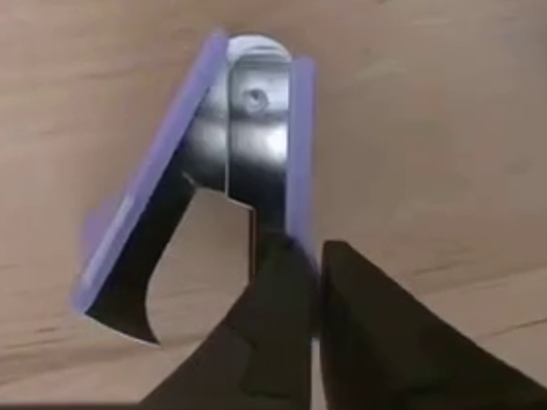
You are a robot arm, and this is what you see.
Point column 77, row 187 and the purple staple remover at pixel column 216, row 167 are 0.029 m apart.
Measured from the camera, the closer of point column 263, row 305 and the purple staple remover at pixel column 216, row 167 is point column 263, row 305.
The camera depth at point column 75, row 267 is 0.124 m.
